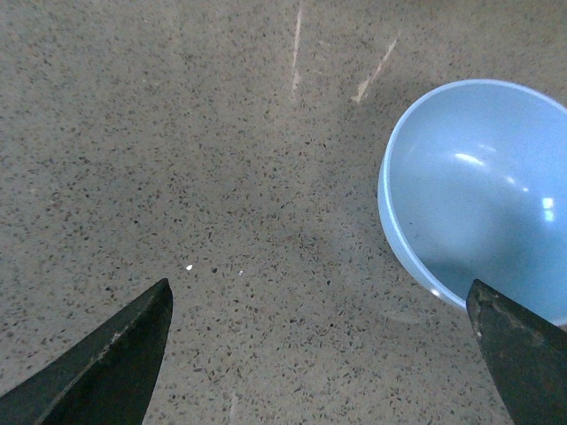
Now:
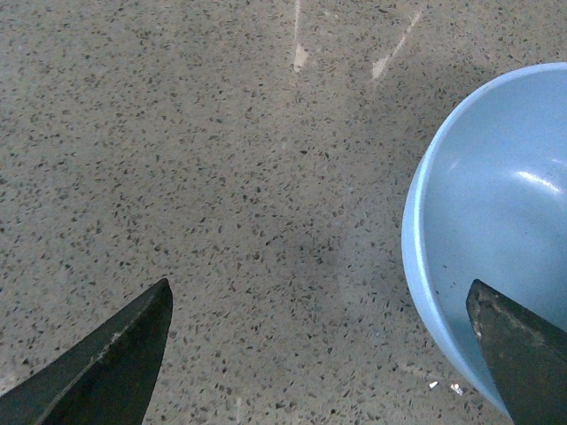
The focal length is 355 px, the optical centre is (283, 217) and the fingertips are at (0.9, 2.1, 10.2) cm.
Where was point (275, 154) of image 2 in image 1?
[286, 144]
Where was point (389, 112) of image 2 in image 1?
[369, 115]
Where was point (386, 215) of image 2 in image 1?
[368, 188]
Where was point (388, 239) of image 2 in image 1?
[369, 205]
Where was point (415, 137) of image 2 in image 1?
[388, 133]
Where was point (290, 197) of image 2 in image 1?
[298, 174]
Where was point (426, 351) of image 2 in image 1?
[399, 284]
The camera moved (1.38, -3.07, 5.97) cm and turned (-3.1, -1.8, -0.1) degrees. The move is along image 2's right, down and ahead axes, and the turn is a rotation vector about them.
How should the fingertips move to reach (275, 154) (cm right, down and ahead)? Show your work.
In image 1: (286, 144)
Lens distortion: small
Corrected for the turn = (286, 144) rotated by (3.1, 1.8, 0.1) degrees = (297, 124)
Disparity in y = 124 − 154 = -30 px
Pixels from centre = 124 − 217 = -93 px
Depth = (focal length × move down − pixels from centre × move ahead) ÷ disparity = (355 × (-3.07) − (-93) × 5.97) ÷ (-30) = (-1089.85 − (-555.21)) ÷ (-30) = -534.64 ÷ (-30) = 17.8 cm
Right of the camera = (x − centre x) × depth ÷ focal length = (275 − 283) × 17.8 ÷ 355 = -0.4 cm
Down from the camera = (y − centre y) × depth ÷ focal length = (154 − 217) × 17.8 ÷ 355 = -3.2 cm
From the fingertips = (right, down, depth) − fingertips = (-0.4, -3.2, 17.8) − (0.9, 2.1, 10.2) = (-1.3, -5.3, 7.6) cm
Between the fingers? no
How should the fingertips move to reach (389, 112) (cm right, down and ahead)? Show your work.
In image 1: (369, 115)
Lens distortion: small
Corrected for the turn = (369, 115) rotated by (3.1, 1.8, 0.1) degrees = (383, 93)
Disparity in y = 93 − 112 = -19 px
Pixels from centre = 93 − 217 = -124 px
Depth = (focal length × move down − pixels from centre × move ahead) ÷ disparity = (355 × (-3.07) − (-124) × 5.97) ÷ (-19) = (-1089.85 − (-740.28)) ÷ (-19) = -349.57 ÷ (-19) = 18.4 cm
Right of the camera = (x − centre x) × depth ÷ focal length = (389 − 283) × 18.4 ÷ 355 = 5.5 cm
Down from the camera = (y − centre y) × depth ÷ focal length = (112 − 217) × 18.4 ÷ 355 = -5.4 cm
From the fingertips = (right, down, depth) − fingertips = (5.5, -5.4, 18.4) − (0.9, 2.1, 10.2) = (4.6, -7.5, 8.2) cm
Between the fingers? no
